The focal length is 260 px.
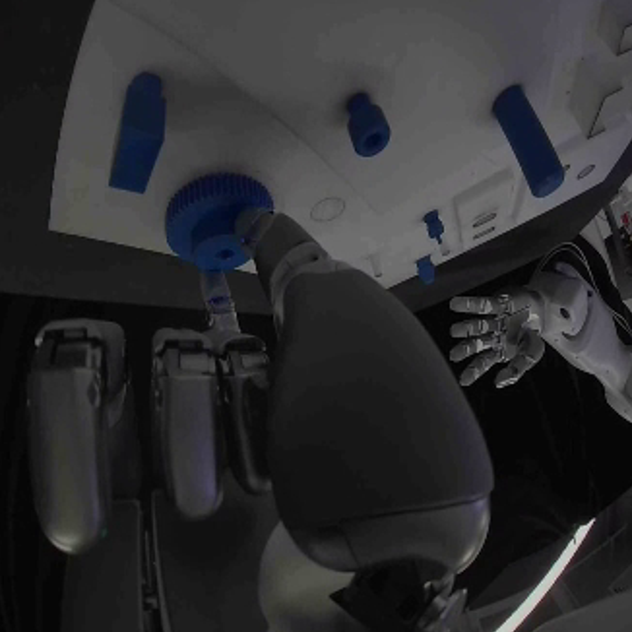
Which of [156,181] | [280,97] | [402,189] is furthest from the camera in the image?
[402,189]

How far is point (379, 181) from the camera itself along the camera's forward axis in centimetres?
12.8

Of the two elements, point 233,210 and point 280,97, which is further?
point 233,210

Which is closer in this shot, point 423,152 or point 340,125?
point 340,125

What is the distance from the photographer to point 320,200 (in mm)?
157

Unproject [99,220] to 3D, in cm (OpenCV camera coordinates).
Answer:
(-11.9, -4.2, 10.7)

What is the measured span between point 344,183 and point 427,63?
0.080 metres

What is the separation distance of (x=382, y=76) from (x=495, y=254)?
1.467ft

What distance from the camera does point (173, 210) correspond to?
11.3 centimetres

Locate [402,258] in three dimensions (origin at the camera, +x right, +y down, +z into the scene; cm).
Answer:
(10.1, -5.2, 29.3)

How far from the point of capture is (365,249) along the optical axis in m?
0.241

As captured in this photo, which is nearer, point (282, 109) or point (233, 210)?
point (282, 109)

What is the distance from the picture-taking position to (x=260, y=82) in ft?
0.218

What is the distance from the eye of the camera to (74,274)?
14.3 cm

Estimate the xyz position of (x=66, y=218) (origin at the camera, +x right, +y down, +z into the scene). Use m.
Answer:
(-0.134, -0.042, 0.095)

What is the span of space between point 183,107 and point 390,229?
182mm

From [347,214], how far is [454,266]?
0.306 metres

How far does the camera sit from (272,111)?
0.253ft

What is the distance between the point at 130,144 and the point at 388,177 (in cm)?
11.8

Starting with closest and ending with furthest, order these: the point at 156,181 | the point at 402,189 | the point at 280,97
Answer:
the point at 280,97
the point at 156,181
the point at 402,189

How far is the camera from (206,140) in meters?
0.094

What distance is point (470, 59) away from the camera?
71 millimetres
